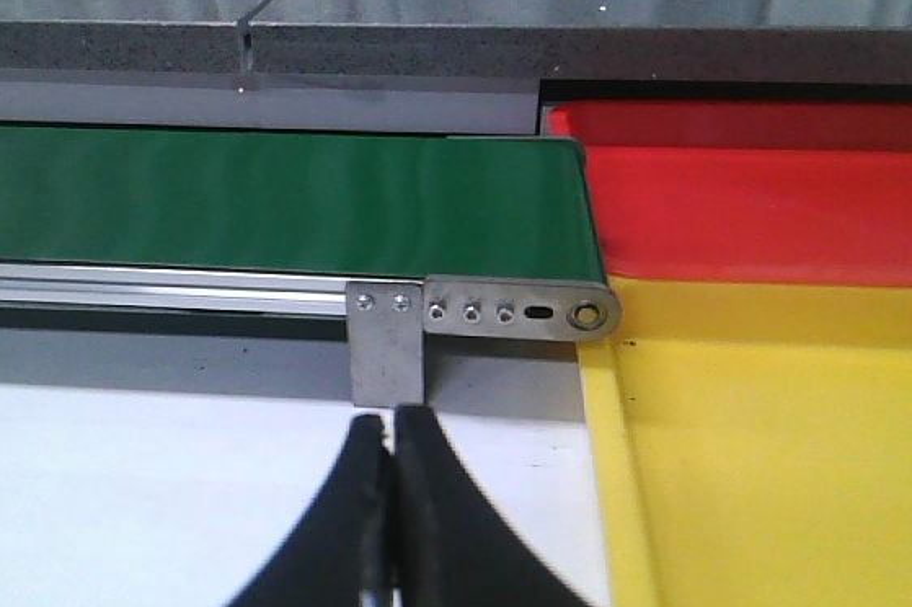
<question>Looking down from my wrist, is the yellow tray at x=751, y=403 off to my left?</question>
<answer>No.</answer>
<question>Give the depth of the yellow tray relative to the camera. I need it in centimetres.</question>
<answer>Around 36.3 centimeters.</answer>
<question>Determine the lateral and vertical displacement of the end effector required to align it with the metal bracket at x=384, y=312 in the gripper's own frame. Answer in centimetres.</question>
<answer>Left by 0.5 centimeters, down by 7.4 centimeters.</answer>
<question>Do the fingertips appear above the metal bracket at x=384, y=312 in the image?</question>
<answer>No.</answer>
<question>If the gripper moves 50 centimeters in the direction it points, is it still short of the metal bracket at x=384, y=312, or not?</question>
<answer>No.</answer>
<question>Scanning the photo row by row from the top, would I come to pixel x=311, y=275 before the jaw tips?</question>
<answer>Yes.</answer>
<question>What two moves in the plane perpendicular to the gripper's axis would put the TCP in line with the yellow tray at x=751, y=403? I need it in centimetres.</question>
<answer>Right by 16.0 centimeters, down by 12.0 centimeters.</answer>
